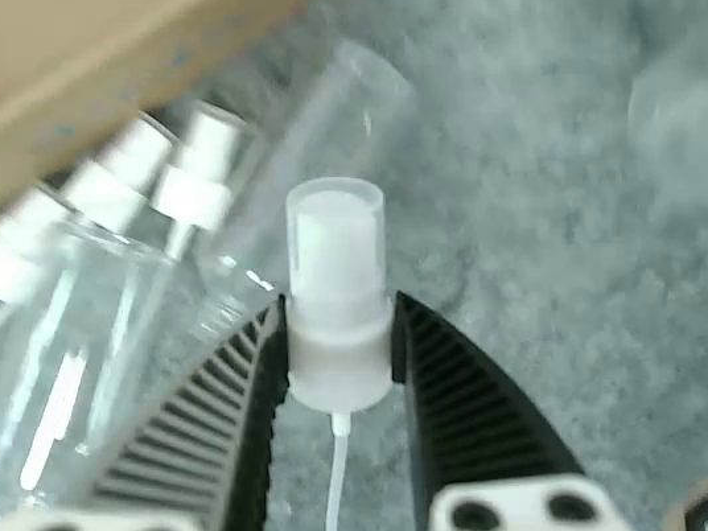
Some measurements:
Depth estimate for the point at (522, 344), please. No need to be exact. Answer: Approx. 9 inches
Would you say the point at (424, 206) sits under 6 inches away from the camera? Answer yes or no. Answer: No
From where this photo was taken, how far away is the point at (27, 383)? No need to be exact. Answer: Approx. 9 inches
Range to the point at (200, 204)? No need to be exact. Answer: Approx. 9 inches
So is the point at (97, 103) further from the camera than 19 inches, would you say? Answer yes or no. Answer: No
